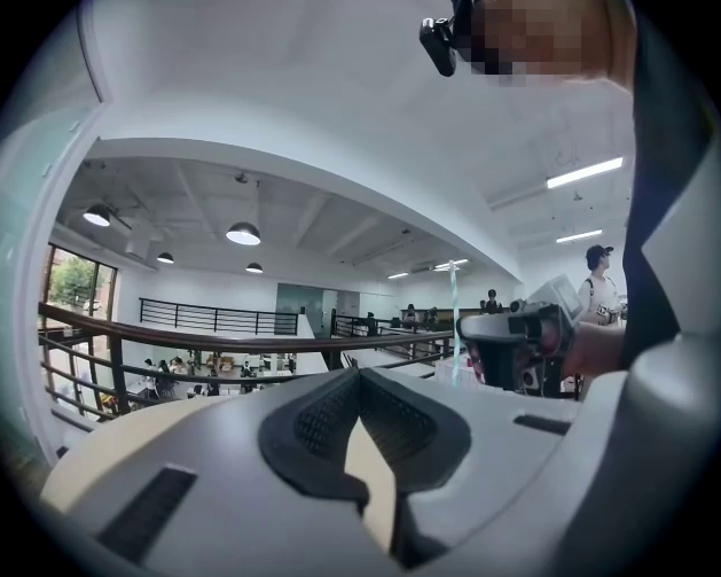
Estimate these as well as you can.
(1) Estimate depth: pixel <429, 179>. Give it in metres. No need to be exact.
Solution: ~2.03m
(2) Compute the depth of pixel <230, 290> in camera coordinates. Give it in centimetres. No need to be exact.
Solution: ~574cm
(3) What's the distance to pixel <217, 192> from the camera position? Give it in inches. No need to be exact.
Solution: ~119in
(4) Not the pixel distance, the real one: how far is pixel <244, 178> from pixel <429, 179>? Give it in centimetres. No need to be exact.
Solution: ~263cm
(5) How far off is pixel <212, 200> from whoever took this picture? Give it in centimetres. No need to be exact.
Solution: ~324cm
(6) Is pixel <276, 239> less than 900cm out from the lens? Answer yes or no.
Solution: yes
